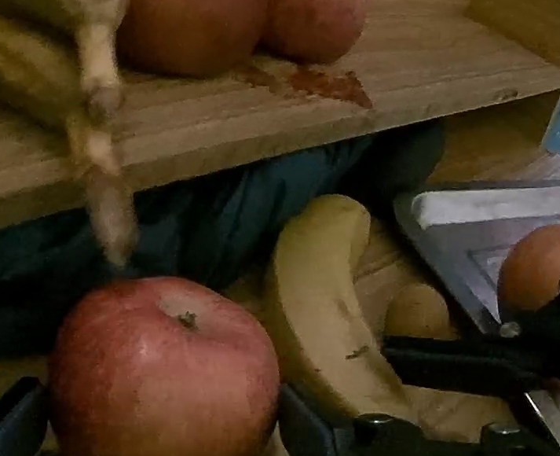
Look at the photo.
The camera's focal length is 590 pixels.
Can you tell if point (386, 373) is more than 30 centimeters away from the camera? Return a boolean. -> False
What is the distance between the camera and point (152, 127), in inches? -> 8 inches
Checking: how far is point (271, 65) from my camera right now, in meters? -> 0.27 meters
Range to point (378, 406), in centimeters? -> 19 centimeters
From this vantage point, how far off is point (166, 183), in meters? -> 0.21 meters
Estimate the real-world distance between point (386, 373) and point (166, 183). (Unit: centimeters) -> 10 centimeters
